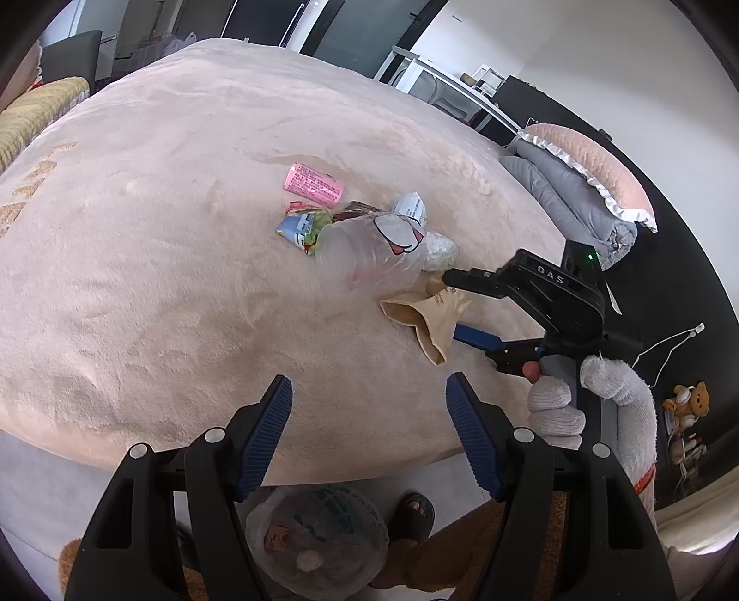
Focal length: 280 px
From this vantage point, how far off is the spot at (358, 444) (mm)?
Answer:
177 mm
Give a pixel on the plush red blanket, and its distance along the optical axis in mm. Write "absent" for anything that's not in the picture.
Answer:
absent
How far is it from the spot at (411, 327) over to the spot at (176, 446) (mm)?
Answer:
214 mm
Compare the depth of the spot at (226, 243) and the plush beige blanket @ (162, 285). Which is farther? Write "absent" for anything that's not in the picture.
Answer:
the spot at (226, 243)
